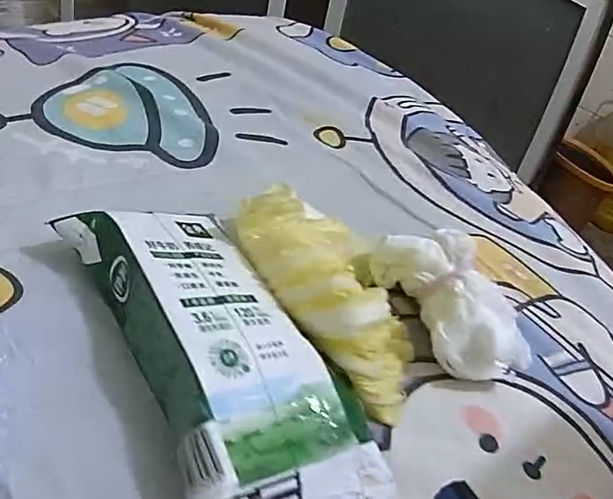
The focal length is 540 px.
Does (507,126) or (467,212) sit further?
(507,126)

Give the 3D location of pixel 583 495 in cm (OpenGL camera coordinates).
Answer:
(13.5, -10.5, -20.7)

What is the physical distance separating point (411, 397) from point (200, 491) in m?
0.112

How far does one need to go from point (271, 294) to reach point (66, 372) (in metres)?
0.088

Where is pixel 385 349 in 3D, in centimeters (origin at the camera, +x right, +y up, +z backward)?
(3.3, -4.0, -21.6)

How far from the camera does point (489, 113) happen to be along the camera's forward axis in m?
1.277

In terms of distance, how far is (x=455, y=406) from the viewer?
22.9 cm

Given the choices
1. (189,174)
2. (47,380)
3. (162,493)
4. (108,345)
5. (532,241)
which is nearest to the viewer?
(162,493)

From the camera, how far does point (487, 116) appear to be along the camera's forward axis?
1281mm

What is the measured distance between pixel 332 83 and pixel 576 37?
954 mm

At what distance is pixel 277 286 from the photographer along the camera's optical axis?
0.216 m

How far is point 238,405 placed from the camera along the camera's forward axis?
167 millimetres

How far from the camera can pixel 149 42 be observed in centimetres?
47.2

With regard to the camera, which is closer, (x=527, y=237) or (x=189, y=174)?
(x=189, y=174)

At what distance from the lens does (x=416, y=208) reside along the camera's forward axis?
34.3cm

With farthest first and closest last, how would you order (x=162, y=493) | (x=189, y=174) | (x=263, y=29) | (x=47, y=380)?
(x=263, y=29) > (x=189, y=174) > (x=47, y=380) > (x=162, y=493)

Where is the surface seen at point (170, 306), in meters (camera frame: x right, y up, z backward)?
(-0.047, -0.020, -0.181)

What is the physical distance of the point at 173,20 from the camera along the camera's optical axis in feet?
1.731

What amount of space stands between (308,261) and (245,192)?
0.113m

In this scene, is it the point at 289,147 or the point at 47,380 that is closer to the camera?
the point at 47,380

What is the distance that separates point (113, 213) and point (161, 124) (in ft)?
0.517

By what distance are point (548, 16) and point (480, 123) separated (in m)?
0.341

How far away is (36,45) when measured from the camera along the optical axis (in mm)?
428
